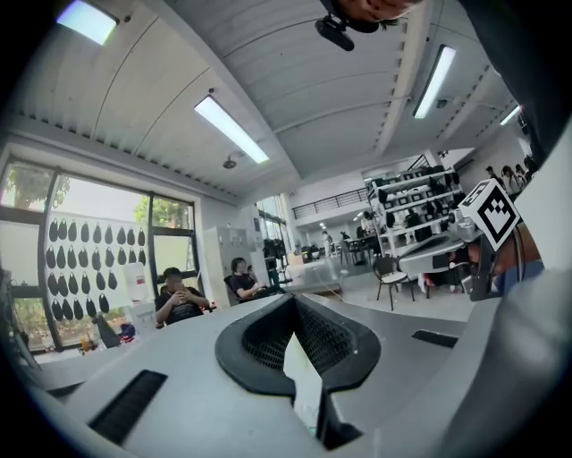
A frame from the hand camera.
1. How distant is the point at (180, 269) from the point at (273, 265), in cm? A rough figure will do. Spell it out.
two hundred sixty-one centimetres
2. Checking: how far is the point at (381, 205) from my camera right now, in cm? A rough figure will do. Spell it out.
two hundred seven centimetres
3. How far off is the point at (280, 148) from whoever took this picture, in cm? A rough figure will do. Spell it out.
one hundred ninety centimetres
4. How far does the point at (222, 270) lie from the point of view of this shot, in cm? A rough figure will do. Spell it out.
two hundred fifteen centimetres
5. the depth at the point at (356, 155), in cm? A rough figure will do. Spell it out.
two hundred sixty-six centimetres
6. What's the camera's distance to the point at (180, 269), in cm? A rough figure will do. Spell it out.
two hundred five centimetres
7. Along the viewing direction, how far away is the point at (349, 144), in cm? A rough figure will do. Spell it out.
two hundred twenty-eight centimetres
